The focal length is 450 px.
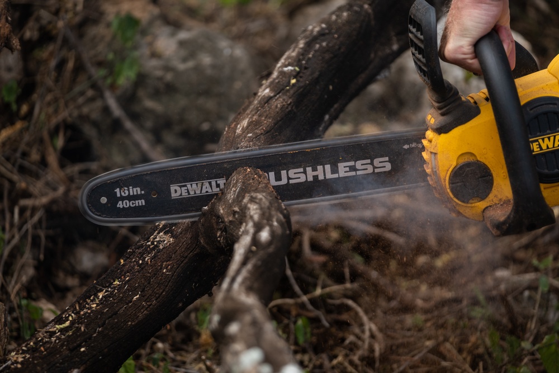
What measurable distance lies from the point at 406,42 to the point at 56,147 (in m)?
2.23

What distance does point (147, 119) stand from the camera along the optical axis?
309cm

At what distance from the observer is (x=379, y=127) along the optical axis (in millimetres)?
3248

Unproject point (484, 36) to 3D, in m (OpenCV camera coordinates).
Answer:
(0.60, -0.44, 1.31)

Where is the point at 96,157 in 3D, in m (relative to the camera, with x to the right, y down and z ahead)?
(-1.25, -0.20, 3.05)

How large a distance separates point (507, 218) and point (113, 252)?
217 cm

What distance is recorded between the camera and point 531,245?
105 inches

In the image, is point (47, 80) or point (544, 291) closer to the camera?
point (544, 291)

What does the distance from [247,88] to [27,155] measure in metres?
1.50

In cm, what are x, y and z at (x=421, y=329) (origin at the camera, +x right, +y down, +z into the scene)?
(71, 71, 222)

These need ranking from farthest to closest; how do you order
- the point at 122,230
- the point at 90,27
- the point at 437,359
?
the point at 90,27 → the point at 122,230 → the point at 437,359

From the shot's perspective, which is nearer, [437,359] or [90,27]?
[437,359]

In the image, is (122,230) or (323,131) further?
(122,230)

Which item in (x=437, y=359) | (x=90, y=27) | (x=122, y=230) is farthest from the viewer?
(x=90, y=27)

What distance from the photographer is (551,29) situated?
401 cm

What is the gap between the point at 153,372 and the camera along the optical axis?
201cm

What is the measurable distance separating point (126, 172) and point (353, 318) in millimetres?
1346

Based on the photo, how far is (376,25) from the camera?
230cm

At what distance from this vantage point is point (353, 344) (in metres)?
2.20

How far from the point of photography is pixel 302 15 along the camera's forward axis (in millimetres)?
3973

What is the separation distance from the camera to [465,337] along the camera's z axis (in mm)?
2172

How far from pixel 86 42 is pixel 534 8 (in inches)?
153

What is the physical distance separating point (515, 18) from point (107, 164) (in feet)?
12.2
